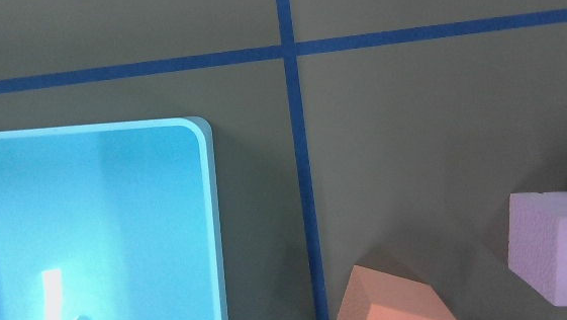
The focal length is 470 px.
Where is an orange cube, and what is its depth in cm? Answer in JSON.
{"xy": [395, 308], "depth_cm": 30.6}
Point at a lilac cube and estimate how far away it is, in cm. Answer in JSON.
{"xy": [556, 247], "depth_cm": 30.3}
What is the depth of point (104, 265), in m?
0.360
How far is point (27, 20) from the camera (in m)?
0.351
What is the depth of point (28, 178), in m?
0.357
